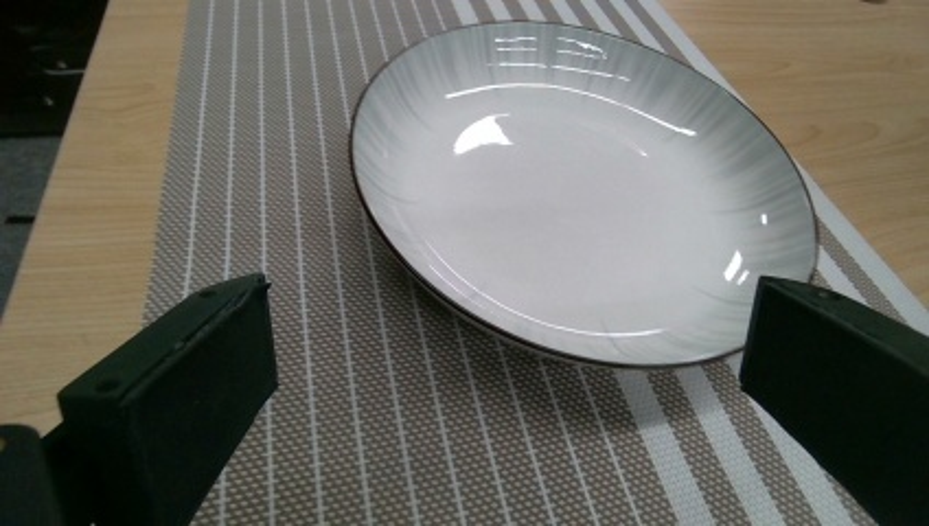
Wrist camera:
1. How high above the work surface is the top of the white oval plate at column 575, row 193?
30 mm
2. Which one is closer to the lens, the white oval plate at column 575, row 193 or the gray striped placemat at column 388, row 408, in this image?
The gray striped placemat
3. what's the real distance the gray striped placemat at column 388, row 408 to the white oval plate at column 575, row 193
124 mm
